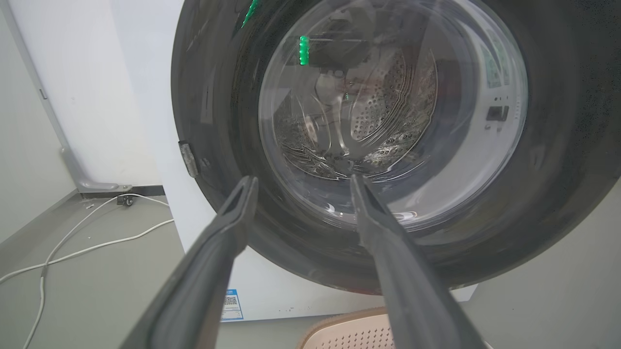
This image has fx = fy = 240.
Straight-line distance, the spot at pixel (549, 334) to the spot at pixel (103, 76) in inches? Round it. Leave out the unit.

58

Which one is more distant from the lens: the spot at pixel (153, 214) or the spot at pixel (103, 76)?

spot at pixel (153, 214)

camera to the spot at pixel (183, 176) longer than camera to the spot at pixel (333, 161)?

no

